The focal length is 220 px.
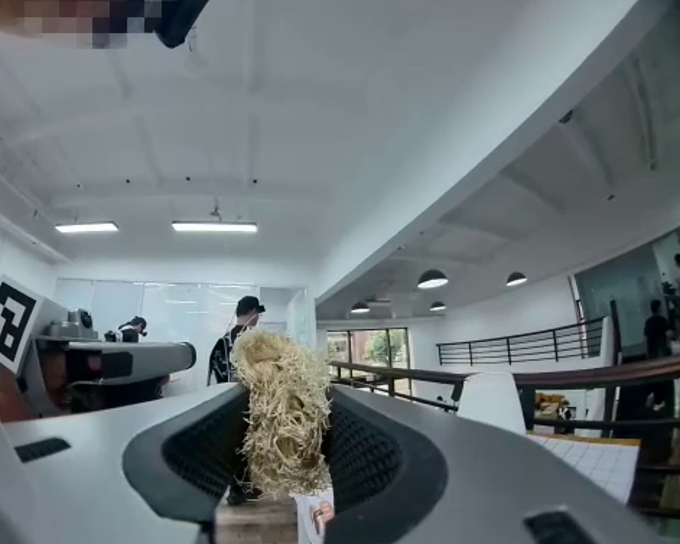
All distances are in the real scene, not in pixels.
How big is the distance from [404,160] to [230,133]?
2.131 metres

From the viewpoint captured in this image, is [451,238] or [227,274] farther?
[451,238]

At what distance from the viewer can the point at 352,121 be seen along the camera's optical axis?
247.9 cm

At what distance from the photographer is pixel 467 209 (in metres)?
4.502

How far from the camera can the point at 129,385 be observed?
4.50 inches

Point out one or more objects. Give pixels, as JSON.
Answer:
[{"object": "scrubber", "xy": [283, 414]}]

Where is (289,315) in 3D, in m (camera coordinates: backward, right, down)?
(-4.175, -0.986, 0.863)

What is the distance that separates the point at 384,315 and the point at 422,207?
5.789 meters

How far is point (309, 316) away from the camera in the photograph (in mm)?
4101

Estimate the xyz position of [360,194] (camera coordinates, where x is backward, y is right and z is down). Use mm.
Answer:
(-2675, 269, -965)

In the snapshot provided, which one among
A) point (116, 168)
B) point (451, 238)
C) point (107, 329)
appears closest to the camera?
point (116, 168)

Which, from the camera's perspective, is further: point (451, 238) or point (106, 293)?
point (451, 238)

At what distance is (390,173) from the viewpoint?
6.729 ft

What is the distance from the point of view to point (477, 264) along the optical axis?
712.6 cm

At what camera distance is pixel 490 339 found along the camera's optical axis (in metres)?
6.630

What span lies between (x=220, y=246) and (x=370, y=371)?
3.478m

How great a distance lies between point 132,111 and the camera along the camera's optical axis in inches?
59.67

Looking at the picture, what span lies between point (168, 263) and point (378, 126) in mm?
4092
